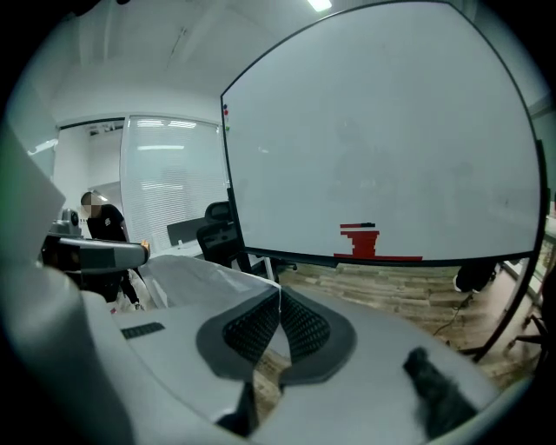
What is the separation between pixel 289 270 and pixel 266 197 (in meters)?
1.740

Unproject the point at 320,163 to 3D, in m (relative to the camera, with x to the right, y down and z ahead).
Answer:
(0.117, -0.164, 0.348)

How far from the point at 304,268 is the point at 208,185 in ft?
6.083

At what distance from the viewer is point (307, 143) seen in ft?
1.165

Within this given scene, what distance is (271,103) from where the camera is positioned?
1.277 feet

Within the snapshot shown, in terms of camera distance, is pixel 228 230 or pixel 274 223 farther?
pixel 228 230

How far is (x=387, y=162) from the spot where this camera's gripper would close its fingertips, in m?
0.355

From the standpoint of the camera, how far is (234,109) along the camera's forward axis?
0.507m

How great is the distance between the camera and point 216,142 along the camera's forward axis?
171.6 centimetres

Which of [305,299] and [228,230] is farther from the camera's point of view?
[228,230]

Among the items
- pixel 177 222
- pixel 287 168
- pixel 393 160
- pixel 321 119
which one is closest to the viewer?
pixel 393 160

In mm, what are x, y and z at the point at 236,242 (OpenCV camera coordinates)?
(-376, 186, 1118)

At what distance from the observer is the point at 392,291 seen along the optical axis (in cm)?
98.8

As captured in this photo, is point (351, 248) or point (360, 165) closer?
point (360, 165)

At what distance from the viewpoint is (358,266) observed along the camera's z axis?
1.619 m

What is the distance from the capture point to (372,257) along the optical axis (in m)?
0.310

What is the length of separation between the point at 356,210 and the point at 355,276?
152.9 centimetres

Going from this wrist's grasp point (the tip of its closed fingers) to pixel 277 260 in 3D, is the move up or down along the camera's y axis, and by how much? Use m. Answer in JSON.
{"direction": "down", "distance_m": 0.571}

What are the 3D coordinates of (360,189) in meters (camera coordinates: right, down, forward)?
(0.208, -0.082, 0.298)

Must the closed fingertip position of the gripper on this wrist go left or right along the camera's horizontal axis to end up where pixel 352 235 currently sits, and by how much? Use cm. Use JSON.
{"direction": "right", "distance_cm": 21.0}

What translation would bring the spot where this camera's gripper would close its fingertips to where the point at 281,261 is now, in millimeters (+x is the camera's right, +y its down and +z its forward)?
(50, 600, 1965)

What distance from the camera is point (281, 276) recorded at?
184.5cm

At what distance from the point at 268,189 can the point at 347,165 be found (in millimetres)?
283

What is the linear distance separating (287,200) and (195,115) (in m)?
2.184

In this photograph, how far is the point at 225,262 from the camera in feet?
3.463

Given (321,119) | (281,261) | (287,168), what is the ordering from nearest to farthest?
1. (321,119)
2. (287,168)
3. (281,261)

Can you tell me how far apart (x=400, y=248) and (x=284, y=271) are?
1.884m
